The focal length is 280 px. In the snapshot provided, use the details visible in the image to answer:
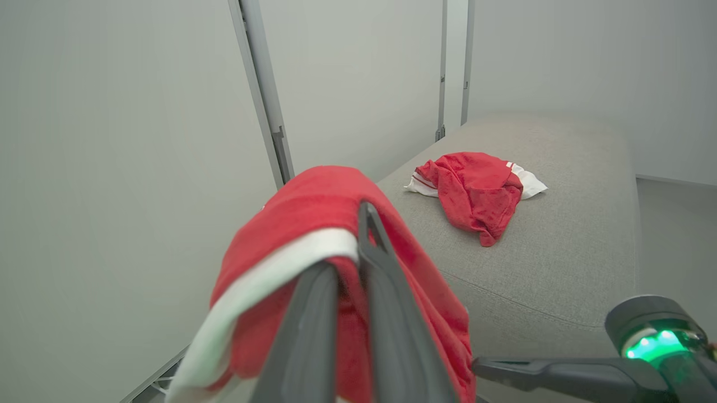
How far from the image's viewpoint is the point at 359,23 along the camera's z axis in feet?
2.923

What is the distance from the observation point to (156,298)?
0.582 metres

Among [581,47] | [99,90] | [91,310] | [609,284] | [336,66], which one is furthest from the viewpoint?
[581,47]

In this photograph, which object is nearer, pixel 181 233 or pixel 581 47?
pixel 181 233

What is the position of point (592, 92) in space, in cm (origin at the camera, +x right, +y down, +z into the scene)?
(97.5, -42.1, 109.2)

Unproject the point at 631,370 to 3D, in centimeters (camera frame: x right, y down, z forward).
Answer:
(12.7, 8.2, 11.7)

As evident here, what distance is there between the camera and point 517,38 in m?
1.199

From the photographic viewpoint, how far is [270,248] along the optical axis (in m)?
0.083

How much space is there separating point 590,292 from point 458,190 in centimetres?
23.9

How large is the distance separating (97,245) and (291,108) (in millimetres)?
529

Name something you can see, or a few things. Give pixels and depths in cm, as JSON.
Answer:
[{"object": "grey seat", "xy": [560, 252], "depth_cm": 41.7}]

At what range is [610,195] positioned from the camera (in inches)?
21.10

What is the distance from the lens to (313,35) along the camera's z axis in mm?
763

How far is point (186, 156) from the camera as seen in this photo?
577 millimetres

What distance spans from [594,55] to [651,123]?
1.146 feet

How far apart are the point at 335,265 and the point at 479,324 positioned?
16.50 inches

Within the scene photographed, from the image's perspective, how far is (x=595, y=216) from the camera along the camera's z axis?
0.480 m
